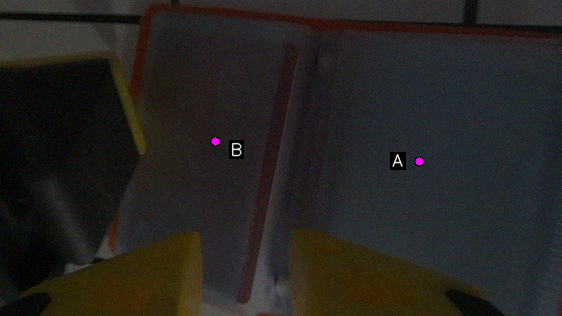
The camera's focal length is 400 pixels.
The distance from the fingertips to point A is 0.059 m.
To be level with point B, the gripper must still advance 0.051 m.
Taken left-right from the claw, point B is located 0.009 m left.
